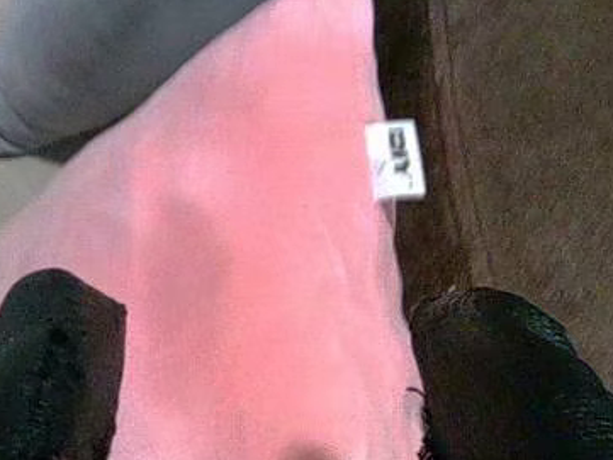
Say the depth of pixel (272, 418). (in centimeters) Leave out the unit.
16.7

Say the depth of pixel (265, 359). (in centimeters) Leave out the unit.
17.5

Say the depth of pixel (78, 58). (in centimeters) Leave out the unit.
42.6

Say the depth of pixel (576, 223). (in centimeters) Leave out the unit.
20.0

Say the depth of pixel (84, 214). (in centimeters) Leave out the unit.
23.4

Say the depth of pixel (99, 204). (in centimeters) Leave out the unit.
23.0

